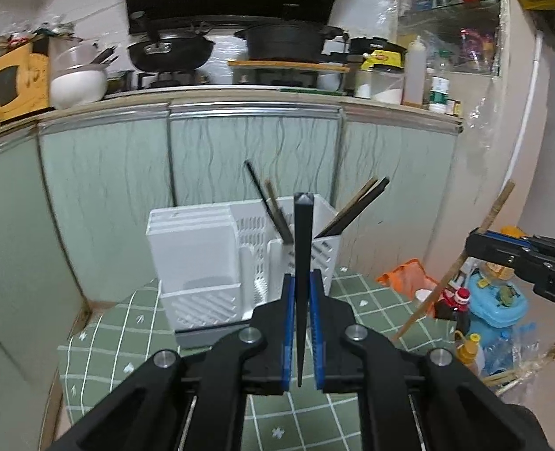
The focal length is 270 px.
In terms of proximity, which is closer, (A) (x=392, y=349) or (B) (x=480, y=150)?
(A) (x=392, y=349)

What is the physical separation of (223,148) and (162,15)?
31.37 inches

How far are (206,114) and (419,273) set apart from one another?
82.0cm

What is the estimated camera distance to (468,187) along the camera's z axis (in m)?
0.72

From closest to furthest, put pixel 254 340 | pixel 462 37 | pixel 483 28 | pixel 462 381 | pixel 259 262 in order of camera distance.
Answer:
pixel 462 381
pixel 254 340
pixel 259 262
pixel 483 28
pixel 462 37

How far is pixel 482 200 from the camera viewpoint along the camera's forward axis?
675 millimetres

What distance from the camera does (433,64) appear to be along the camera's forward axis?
2.319 feet

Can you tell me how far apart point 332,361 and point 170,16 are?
1299 millimetres

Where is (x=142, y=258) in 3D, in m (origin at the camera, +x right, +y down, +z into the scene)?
(-0.433, 0.108, 0.789)

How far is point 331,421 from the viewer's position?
26.7 cm

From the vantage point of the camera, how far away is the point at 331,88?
1.12 m

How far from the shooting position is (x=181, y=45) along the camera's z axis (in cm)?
68.1

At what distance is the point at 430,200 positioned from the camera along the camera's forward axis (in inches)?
32.86

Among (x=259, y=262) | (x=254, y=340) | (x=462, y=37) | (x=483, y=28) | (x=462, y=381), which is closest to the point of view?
(x=462, y=381)

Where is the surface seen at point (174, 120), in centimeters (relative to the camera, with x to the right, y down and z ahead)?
(-26.4, -26.0, 61.5)

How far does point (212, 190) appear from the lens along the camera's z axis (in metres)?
0.72

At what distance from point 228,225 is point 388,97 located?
0.66m

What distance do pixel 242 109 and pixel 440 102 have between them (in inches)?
25.13

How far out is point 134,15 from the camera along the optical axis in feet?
1.45

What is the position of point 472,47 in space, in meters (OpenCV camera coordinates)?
(0.689, -0.639, 0.629)

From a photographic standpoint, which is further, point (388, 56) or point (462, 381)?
point (388, 56)

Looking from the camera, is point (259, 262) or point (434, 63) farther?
point (434, 63)

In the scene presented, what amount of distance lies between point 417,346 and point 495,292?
0.64 metres
